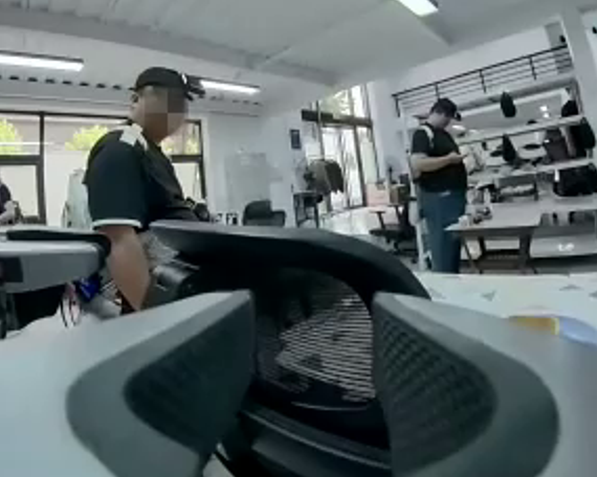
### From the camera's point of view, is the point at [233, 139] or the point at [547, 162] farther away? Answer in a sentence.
Of the point at [547, 162] and the point at [233, 139], the one sitting further away is the point at [233, 139].

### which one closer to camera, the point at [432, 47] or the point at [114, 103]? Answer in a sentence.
The point at [432, 47] and the point at [114, 103] differ in depth, and the closer of them is the point at [432, 47].

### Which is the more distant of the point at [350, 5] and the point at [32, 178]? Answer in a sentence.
In this photo, of the point at [350, 5] and the point at [32, 178], the more distant one is the point at [32, 178].

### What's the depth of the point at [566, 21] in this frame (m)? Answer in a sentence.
Measured from the camera, the point at [566, 21] is 2.16 m away.

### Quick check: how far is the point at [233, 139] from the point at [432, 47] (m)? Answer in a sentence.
The actual distance between the point at [233, 139] and the point at [432, 47] is close to 3.45 m.

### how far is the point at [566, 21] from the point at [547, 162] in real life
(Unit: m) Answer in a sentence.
The straight-line distance between the point at [547, 162] and the point at [566, 21] is 1.60 m.

